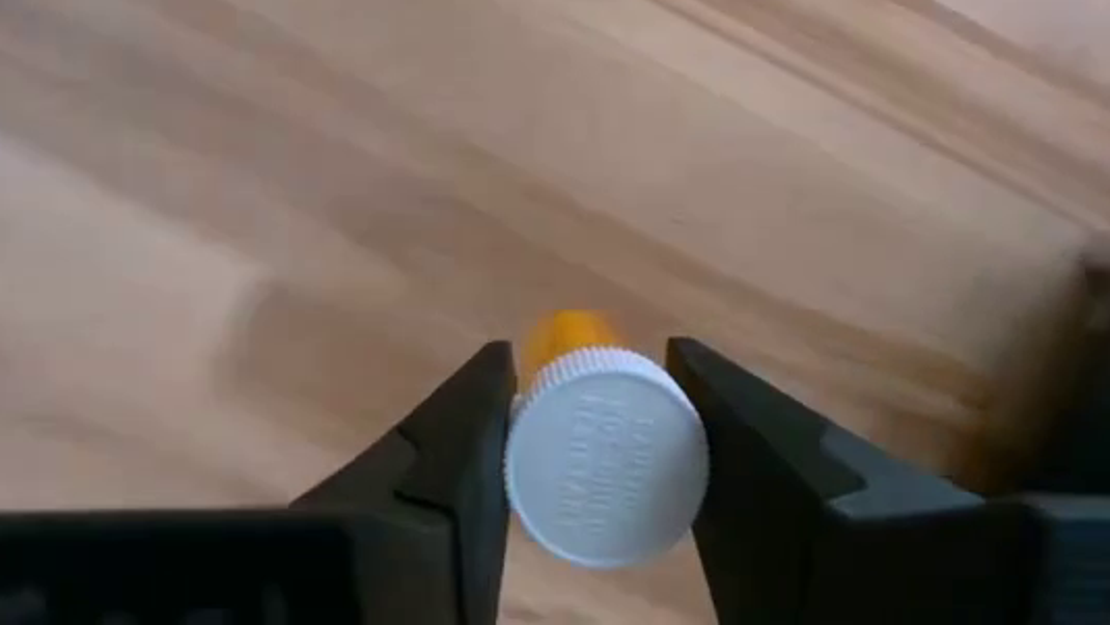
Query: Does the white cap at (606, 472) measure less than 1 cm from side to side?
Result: No
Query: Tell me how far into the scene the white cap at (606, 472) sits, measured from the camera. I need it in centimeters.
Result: 8.1 cm
